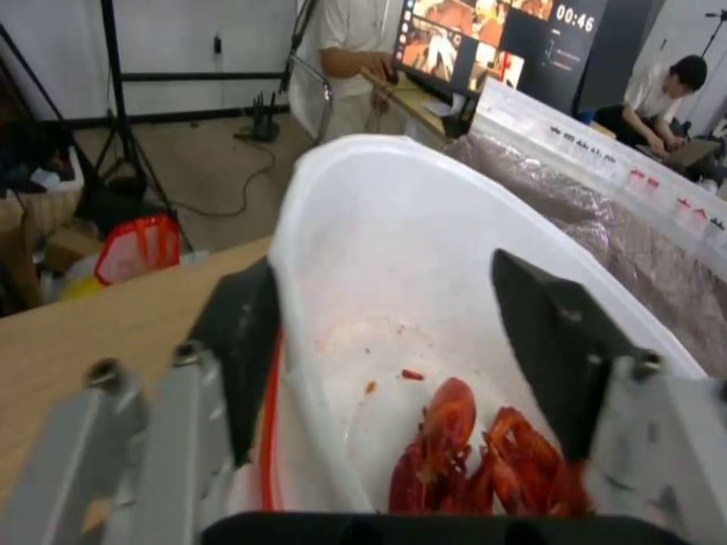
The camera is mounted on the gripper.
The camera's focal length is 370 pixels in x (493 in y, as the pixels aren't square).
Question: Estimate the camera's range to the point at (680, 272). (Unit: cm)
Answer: about 26.7 centimeters

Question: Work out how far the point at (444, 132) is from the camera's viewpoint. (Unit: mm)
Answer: about 1248 millimeters

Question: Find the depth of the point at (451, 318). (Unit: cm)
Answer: about 25.0 centimeters

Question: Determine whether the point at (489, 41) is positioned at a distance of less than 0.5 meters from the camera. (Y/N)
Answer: N

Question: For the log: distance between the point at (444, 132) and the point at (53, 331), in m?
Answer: about 1.114 meters

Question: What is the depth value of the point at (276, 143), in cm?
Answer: about 276.9 centimeters

